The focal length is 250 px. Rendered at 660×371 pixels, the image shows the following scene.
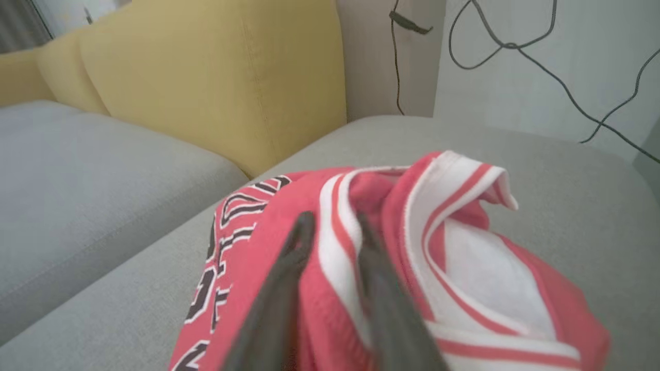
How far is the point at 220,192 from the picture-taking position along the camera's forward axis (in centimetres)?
52.5

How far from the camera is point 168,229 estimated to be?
0.43 meters

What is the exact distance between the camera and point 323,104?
626 millimetres

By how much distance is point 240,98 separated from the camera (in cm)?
47.5

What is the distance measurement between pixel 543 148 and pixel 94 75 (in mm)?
1357

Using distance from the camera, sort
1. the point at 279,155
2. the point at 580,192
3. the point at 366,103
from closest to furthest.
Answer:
the point at 580,192 → the point at 279,155 → the point at 366,103

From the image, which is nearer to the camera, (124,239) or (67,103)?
(124,239)

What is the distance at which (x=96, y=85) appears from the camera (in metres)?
0.91

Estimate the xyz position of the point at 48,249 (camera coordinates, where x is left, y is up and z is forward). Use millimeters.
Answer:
(419, -78, 353)

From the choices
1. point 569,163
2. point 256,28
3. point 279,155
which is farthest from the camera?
point 279,155

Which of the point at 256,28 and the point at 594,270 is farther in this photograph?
the point at 256,28

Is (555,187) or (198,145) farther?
(198,145)

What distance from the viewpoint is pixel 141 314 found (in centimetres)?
21.8

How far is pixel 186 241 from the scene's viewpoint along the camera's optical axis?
30.2cm

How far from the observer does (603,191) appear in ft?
1.02

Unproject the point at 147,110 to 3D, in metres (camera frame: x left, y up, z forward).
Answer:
(0.535, 0.254, 0.722)

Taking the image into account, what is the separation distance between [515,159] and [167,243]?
50.5 cm

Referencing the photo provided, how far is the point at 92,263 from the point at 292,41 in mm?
514

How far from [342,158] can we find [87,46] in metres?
1.11

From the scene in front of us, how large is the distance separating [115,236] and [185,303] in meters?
0.27

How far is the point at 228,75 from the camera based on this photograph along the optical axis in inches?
17.94

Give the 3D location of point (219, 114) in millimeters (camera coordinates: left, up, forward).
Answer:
(228, 170, 516)

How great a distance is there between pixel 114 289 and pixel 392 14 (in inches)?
25.88
